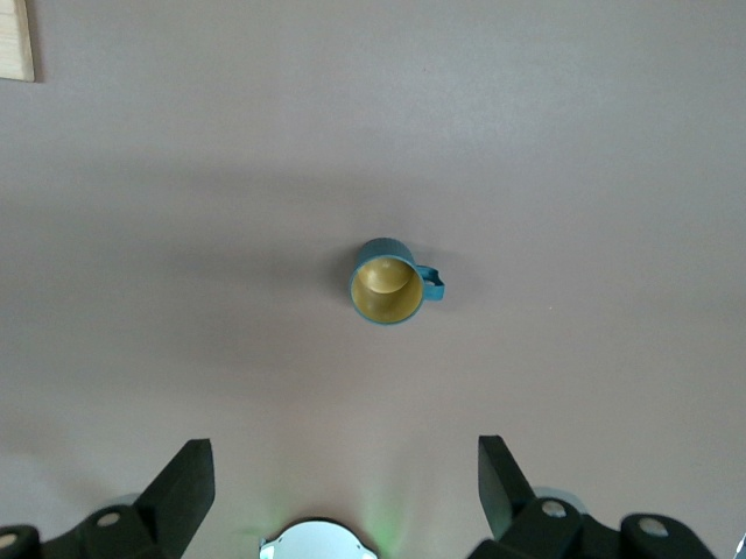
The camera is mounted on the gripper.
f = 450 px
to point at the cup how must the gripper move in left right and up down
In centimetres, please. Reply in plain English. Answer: 3.2 cm to the right and 0.3 cm up.
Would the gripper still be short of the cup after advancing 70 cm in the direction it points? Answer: No
